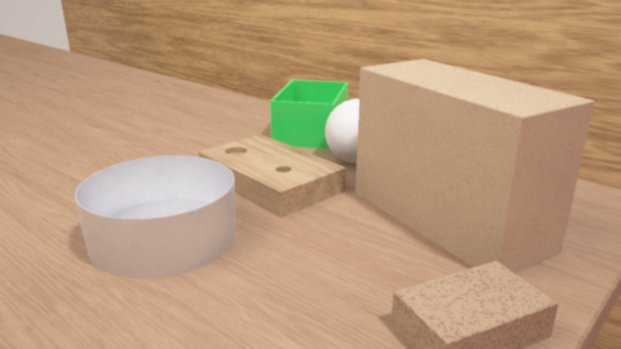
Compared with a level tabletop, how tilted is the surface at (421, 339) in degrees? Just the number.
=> 90
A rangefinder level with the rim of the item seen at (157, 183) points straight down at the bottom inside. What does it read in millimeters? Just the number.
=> 40
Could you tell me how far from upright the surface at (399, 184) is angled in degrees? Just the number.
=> 0
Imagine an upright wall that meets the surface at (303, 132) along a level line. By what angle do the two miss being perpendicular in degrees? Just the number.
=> 90
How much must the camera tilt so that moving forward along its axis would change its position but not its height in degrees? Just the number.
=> 23
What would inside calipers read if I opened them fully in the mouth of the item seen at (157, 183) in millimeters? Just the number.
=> 113
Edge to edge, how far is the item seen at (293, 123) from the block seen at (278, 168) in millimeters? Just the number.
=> 32
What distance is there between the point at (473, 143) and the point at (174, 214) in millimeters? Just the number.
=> 205
